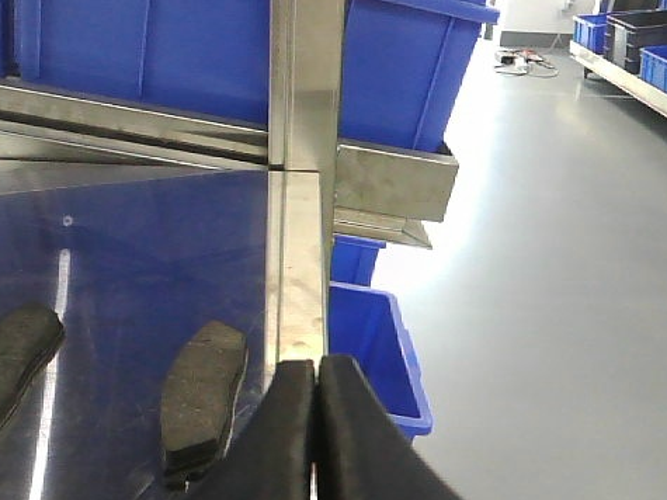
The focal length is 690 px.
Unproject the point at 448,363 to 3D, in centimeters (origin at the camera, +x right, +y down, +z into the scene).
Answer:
(29.0, 28.6, 176.7)

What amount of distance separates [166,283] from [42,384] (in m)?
0.12

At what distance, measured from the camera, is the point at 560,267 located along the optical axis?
223.4 cm

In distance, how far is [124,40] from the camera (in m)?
0.68

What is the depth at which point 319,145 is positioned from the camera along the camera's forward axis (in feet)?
2.09

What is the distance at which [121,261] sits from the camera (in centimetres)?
47.7

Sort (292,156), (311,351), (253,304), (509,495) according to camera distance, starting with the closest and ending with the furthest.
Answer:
(311,351), (253,304), (292,156), (509,495)

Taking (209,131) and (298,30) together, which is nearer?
(298,30)

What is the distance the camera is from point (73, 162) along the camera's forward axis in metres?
0.64

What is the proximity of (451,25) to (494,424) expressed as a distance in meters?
1.12

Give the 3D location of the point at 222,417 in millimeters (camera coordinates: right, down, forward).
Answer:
(-52, 79, 328)

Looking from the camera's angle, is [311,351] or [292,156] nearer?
[311,351]

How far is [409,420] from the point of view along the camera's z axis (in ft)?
3.29

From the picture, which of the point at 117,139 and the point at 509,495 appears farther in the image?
the point at 509,495

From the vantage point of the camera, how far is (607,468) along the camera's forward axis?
148.5 centimetres

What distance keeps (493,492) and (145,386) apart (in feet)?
3.94

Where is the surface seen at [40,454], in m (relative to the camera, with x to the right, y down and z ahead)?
(-0.134, 0.093, 0.317)

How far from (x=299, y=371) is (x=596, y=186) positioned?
9.661 feet

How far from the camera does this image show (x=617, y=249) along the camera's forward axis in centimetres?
237.1

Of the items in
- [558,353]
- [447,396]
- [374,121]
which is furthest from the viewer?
[558,353]

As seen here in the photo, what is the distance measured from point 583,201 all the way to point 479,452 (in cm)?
150.3

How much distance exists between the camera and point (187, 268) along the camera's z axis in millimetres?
474

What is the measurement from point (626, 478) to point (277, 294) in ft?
4.18
